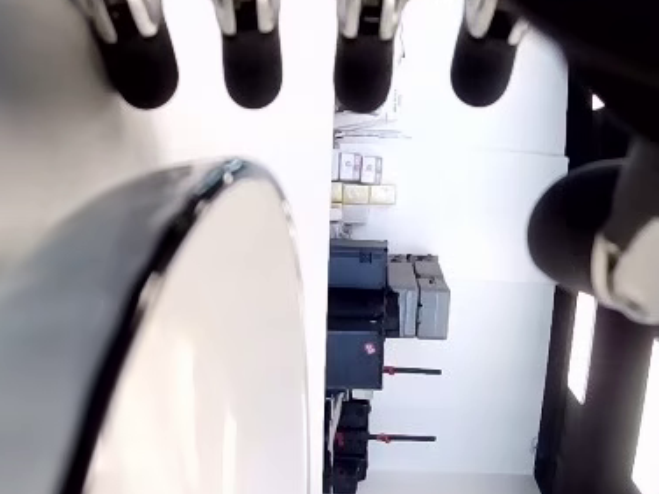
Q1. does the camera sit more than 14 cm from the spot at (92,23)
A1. No

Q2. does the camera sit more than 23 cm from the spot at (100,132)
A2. No

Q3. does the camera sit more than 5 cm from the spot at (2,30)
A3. Yes

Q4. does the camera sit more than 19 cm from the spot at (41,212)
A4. No

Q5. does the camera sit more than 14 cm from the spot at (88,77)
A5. No

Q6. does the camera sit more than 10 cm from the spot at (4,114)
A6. No

